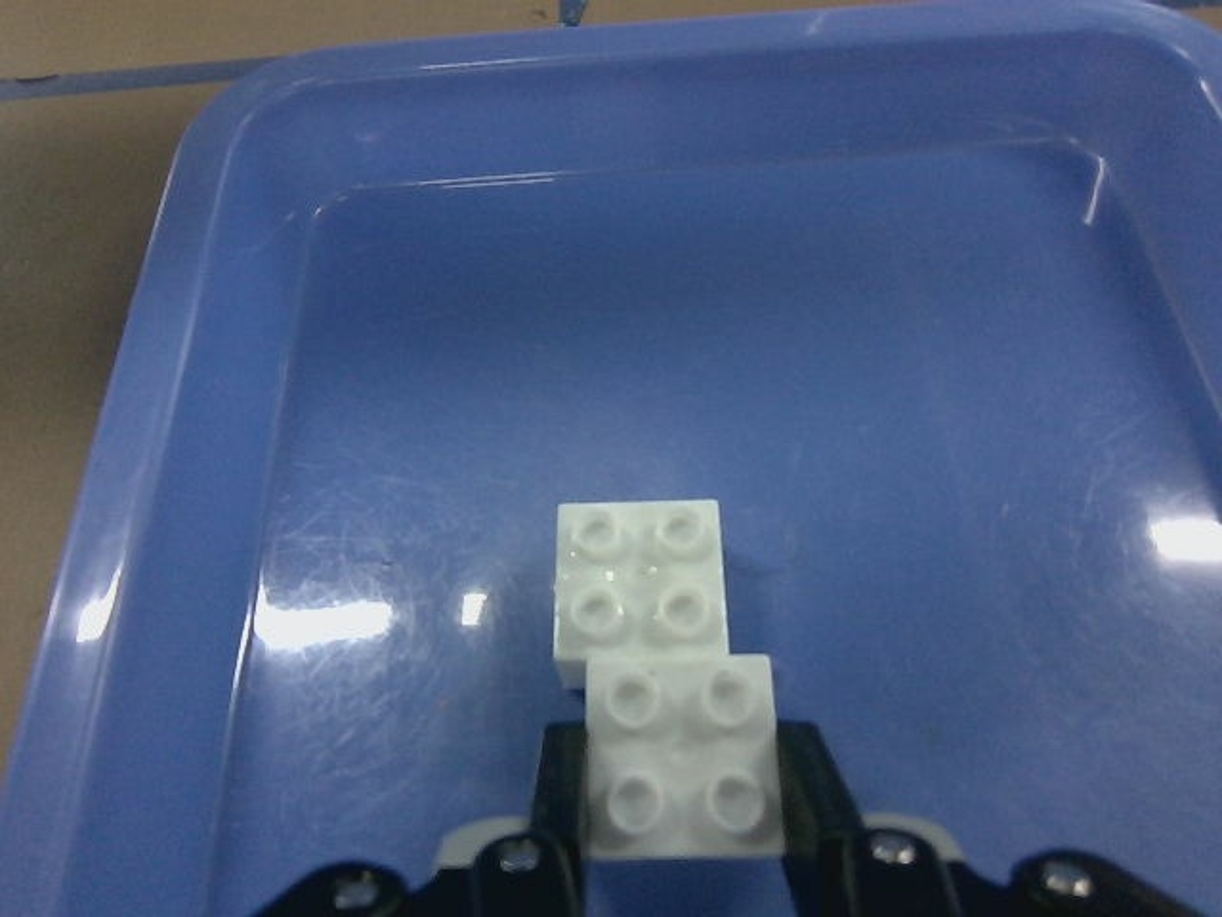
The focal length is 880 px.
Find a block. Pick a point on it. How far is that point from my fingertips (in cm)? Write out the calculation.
Where the fingertips would meet: pixel (682, 784), depth ~ 16.0 cm
Block: pixel (680, 772), depth ~ 14.2 cm
Forward = object depth - fingertip depth = 14.2 - 16.0 = -1.8 cm
Right of the fingertips ~ -0.1 cm
Down from the fingertips ~ -0.9 cm
Total distance = sqrt(forward**2 + right**2 + down**2) = sqrt((-1.8)**2 + (-0.1)**2 + (-0.9)**2) = 2.0 cm
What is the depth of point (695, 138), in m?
0.241
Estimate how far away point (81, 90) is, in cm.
28.3
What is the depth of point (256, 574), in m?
0.192
